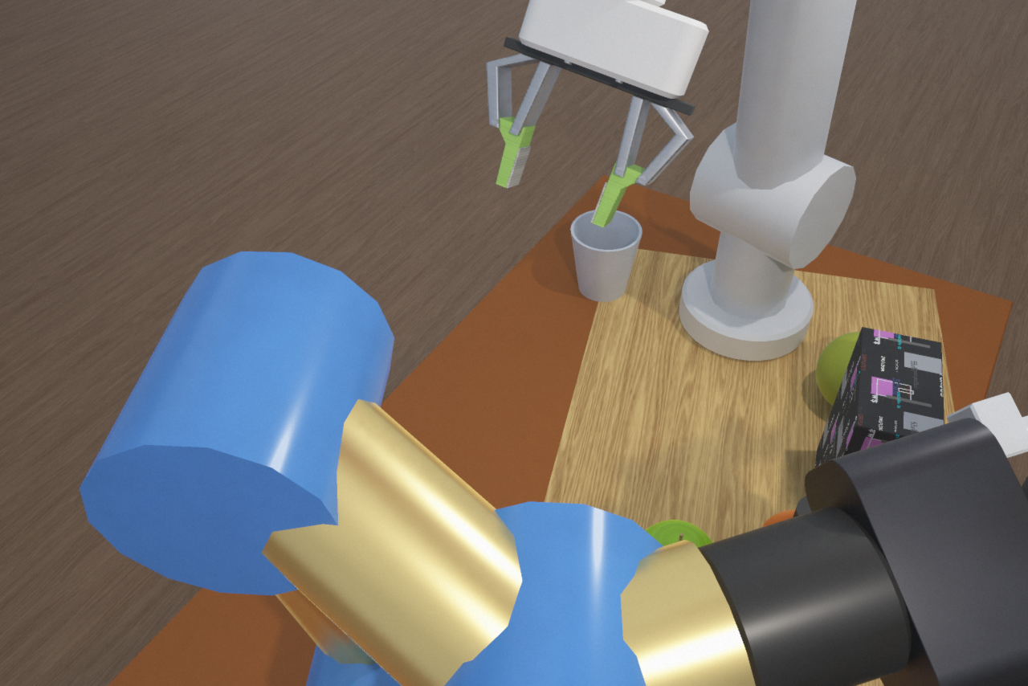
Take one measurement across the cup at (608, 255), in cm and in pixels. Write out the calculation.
Physical span ≈ 6.3 cm
Endpoints: (574, 255), (634, 255)
Apparent span = 634 − 574 = 60 px
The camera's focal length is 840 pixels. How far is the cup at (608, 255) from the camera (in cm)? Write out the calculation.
Depth = focal length × physical span ÷ apparent span = 840 × 6.3 ÷ 60 = 88.2 cm
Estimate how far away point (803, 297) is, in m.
0.88
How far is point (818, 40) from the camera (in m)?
0.64
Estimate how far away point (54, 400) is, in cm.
209.9
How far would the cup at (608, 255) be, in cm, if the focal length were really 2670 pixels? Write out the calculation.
Depth = focal length × physical span ÷ apparent span = 2670 × 6.3 ÷ 60 = 280.4 cm
